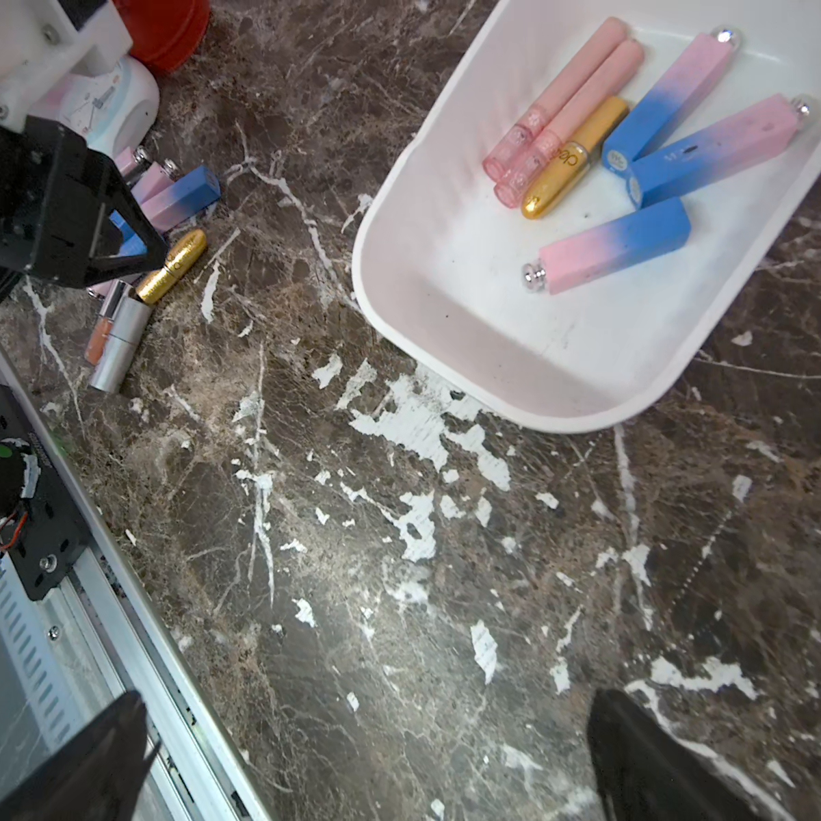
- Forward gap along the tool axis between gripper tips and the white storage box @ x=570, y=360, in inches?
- 7.0 in
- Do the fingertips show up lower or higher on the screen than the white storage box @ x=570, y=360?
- lower
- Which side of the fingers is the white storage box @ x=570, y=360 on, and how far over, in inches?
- right by 4.4 in
